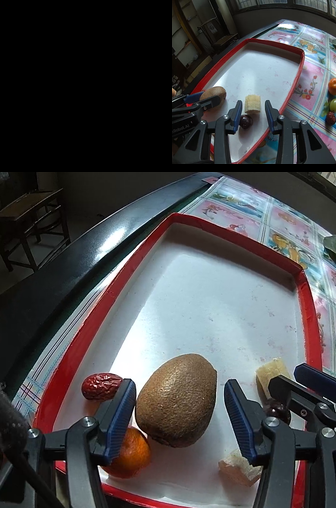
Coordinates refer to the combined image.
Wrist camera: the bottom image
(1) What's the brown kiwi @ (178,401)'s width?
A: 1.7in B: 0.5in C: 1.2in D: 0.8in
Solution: A
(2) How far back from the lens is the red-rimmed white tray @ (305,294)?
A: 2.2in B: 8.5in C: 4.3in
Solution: B
